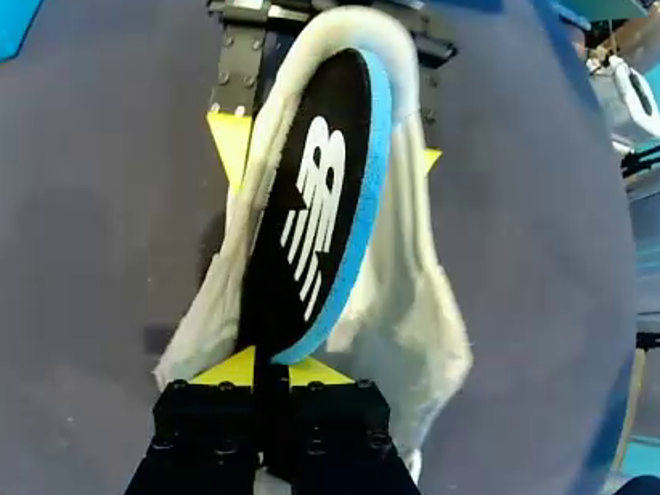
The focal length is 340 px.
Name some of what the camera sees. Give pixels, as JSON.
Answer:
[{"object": "insole", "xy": [315, 211]}]

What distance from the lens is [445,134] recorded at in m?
0.233

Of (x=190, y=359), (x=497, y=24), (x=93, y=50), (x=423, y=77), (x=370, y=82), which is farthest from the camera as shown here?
(x=497, y=24)

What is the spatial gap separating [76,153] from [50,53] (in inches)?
4.53

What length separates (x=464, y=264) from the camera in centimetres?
22.2

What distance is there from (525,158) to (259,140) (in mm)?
236

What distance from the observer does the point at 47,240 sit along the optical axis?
0.541 ft

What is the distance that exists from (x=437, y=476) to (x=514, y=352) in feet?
0.348

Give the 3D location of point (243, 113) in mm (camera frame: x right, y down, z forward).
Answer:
(-37, -59, 137)

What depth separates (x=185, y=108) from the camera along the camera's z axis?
19.6 cm

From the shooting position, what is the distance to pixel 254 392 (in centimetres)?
8.8

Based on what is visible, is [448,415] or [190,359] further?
[448,415]

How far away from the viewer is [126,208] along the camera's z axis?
0.591 ft

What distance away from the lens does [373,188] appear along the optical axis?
7.4 centimetres

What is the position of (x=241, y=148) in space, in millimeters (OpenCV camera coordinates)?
(-38, -43, 139)

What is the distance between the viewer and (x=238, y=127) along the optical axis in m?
0.137

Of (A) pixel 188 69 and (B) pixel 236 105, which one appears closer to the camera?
(B) pixel 236 105

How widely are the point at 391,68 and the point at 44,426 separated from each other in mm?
285
